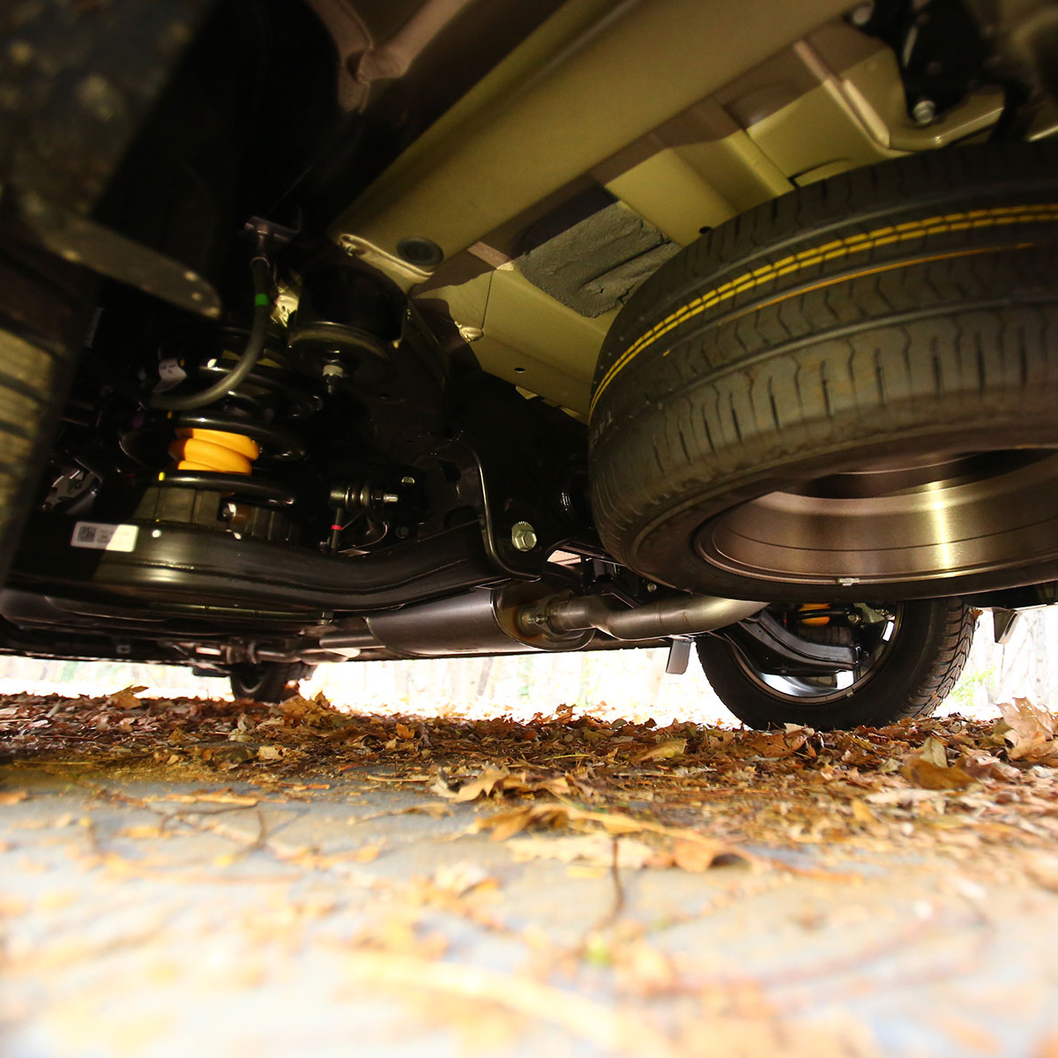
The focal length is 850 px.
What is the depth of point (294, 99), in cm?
66.9
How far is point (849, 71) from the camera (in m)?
0.59
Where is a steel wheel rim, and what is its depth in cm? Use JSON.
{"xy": [948, 516], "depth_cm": 90.8}
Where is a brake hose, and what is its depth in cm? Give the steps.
Position in the image: (246, 353)
Opposite edges: (189, 410), (268, 265)
Apparent span = sqrt((268 - 189)^2 + (410 - 265)^2) = 165 px
Real span ≈ 14.0 cm
Distance = focal length * real span / apparent span = 850 * 14.0 / 165 = 72.1 cm
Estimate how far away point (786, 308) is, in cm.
60.5
